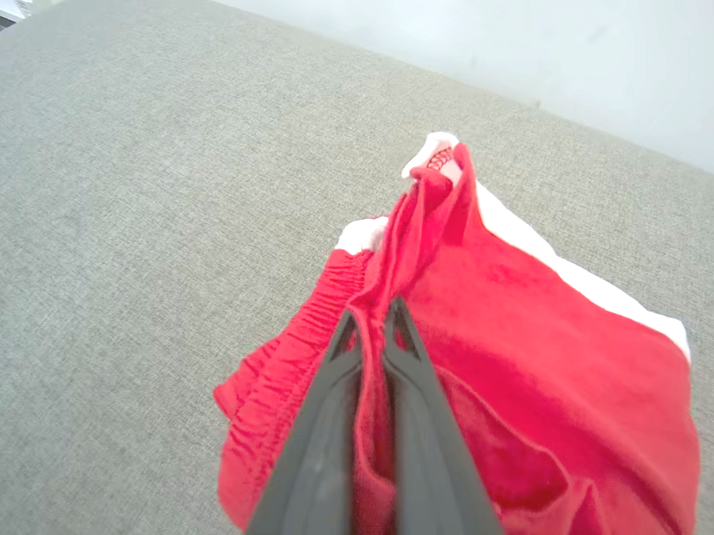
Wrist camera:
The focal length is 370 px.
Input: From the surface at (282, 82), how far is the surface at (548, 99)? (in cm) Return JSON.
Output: {"value_cm": 31.9}
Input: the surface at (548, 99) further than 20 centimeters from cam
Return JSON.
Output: {"value": true}
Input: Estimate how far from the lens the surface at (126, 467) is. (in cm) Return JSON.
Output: {"value_cm": 15.2}
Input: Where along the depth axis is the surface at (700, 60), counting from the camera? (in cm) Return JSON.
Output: {"value_cm": 31.4}
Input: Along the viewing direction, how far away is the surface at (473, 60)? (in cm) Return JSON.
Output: {"value_cm": 44.1}
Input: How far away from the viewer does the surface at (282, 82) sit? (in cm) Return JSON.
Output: {"value_cm": 28.3}
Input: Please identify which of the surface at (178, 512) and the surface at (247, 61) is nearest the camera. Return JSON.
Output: {"value": "surface at (178, 512)"}
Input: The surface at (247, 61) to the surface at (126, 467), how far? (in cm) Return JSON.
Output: {"value_cm": 29.0}
